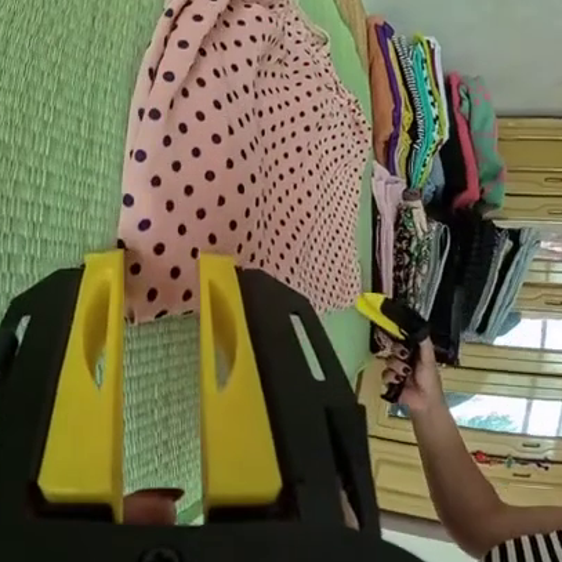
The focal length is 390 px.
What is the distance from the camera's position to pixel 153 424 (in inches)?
8.74

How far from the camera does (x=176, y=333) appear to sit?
0.786ft

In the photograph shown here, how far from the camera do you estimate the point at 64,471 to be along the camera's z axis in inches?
2.27

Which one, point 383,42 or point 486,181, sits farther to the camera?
point 486,181

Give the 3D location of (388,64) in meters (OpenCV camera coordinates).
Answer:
(0.332, -0.586, 0.997)

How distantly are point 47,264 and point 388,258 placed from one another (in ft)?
3.068

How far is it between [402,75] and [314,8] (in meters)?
0.552

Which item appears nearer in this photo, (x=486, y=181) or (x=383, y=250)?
(x=383, y=250)

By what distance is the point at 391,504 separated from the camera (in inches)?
68.91

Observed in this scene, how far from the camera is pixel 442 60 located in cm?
129.3

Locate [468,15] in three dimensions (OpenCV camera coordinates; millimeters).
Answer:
(654, -800, 1026)

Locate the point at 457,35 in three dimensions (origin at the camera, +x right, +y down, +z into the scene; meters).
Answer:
(0.656, -0.799, 1.139)

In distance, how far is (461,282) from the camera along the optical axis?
138.2 centimetres

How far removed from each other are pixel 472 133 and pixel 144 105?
1.422 m

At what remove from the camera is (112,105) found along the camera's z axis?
184mm

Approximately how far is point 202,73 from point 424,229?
886 mm

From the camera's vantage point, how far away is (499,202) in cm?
133.7

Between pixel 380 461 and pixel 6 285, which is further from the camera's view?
pixel 380 461

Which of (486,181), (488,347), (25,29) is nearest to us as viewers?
(25,29)

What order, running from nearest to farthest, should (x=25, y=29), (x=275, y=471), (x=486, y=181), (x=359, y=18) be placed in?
(x=275, y=471) → (x=25, y=29) → (x=359, y=18) → (x=486, y=181)

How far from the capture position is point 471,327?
1.394 meters

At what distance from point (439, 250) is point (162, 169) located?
1.343 meters

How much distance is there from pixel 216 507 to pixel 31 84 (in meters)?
0.178
